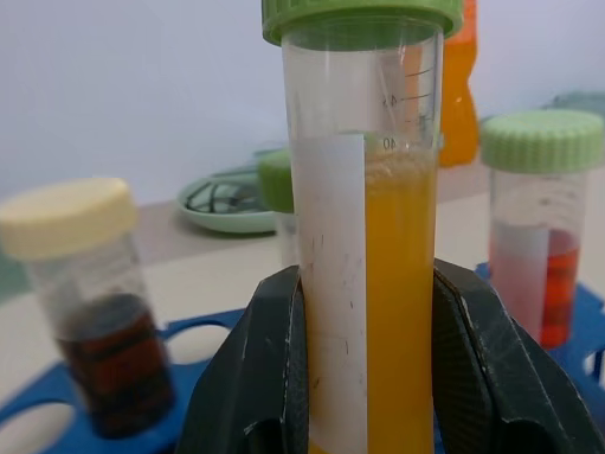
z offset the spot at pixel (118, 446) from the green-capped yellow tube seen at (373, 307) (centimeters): 6.4
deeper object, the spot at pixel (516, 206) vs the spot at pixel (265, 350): spot at pixel (516, 206)
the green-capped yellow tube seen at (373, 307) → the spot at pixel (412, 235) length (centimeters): 1.4
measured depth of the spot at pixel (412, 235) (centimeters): 8.1
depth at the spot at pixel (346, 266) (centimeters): 8.2
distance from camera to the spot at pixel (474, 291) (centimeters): 7.8
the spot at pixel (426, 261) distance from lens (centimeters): 8.4
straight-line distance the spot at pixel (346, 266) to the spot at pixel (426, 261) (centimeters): 1.5
